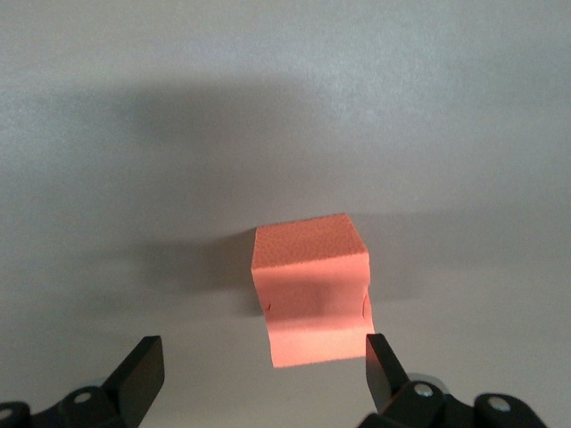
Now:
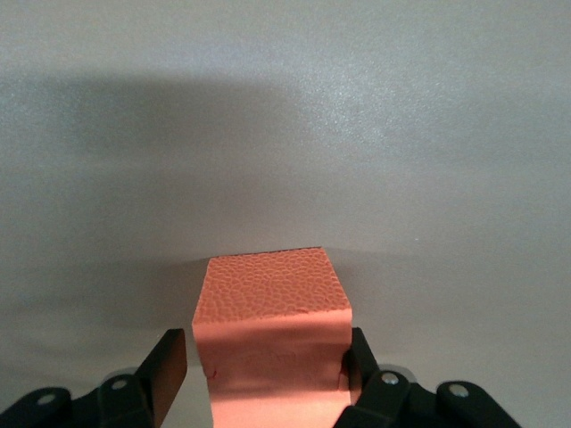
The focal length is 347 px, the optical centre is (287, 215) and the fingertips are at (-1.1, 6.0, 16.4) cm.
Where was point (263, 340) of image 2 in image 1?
[303, 279]
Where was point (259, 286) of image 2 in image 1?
[297, 243]
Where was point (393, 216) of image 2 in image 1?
[393, 181]
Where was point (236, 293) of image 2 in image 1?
[281, 249]
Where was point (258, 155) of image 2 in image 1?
[276, 144]
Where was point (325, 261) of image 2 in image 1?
[348, 223]
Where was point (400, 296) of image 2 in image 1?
[409, 247]
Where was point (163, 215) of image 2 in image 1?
[211, 199]
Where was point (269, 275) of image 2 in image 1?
[305, 235]
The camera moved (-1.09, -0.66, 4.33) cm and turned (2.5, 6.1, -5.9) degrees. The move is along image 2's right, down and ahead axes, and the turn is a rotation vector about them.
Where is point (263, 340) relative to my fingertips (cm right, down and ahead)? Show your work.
Match in image 1: (303, 279)
Lens distortion: small
With the camera's turn undone = (303, 279) rotated by (-2.5, -6.1, 5.9) degrees = (259, 294)
Shift in y = 294 - 340 = -46 px
Pixels from centre = 294 - 215 = 79 px
Depth = (focal length * move down - pixels from centre * move ahead) / shift = (347 * (-0.66) - 79 * 4.33) / (-46) = (-229.02 - 342.07) / (-46) = -571.09 / (-46) = 12.4 cm
Right of the camera = (x - centre x) * depth / focal length = (263 - 287) * 12.4 / 347 = -0.9 cm
Down from the camera = (y - centre y) * depth / focal length = (340 - 215) * 12.4 / 347 = 4.5 cm
From the fingertips = (right, down, depth) - fingertips = (-0.9, 4.5, 12.4) - (-1.1, 6.0, 16.4) = (0.2, -1.5, -4.0) cm
Between the fingers? no
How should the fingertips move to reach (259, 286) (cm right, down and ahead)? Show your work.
Match in image 1: (297, 243)
Lens distortion: small
With the camera's turn undone = (297, 243) rotated by (-2.5, -6.1, 5.9) degrees = (256, 257)
Shift in y = 257 - 286 = -29 px
Pixels from centre = 257 - 215 = 42 px
Depth = (focal length * move down - pixels from centre * move ahead) / shift = (347 * (-0.66) - 42 * 4.33) / (-29) = (-229.02 - 181.86) / (-29) = -410.88 / (-29) = 14.2 cm
Right of the camera = (x - centre x) * depth / focal length = (259 - 287) * 14.2 / 347 = -1.1 cm
Down from the camera = (y - centre y) * depth / focal length = (286 - 215) * 14.2 / 347 = 2.9 cm
From the fingertips = (right, down, depth) - fingertips = (-1.1, 2.9, 14.2) - (-1.1, 6.0, 16.4) = (0.0, -3.1, -2.2) cm
Between the fingers? no
